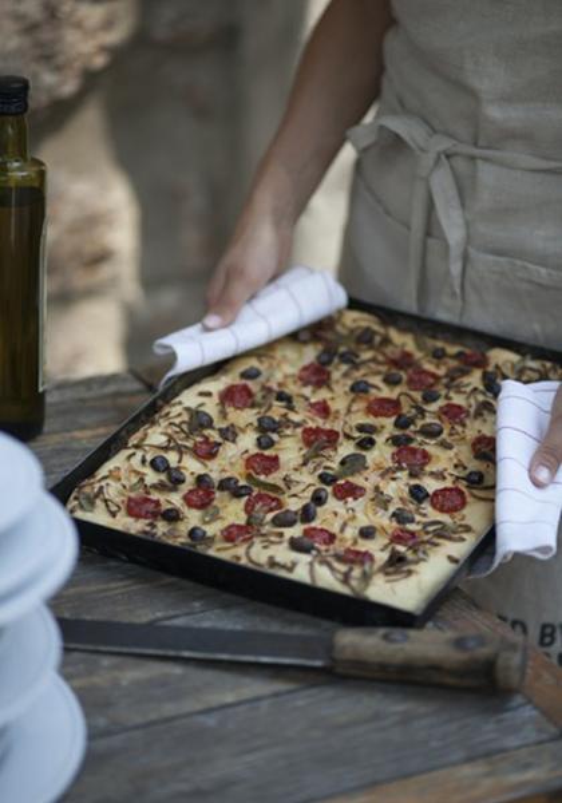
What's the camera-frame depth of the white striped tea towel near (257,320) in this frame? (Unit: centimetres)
178.2 cm
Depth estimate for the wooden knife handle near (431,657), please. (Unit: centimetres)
137.0 cm
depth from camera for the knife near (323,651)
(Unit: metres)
1.398 m
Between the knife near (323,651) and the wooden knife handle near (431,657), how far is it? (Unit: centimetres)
7.7 cm
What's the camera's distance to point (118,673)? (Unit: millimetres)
1391 mm
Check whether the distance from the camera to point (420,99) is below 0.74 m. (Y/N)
N
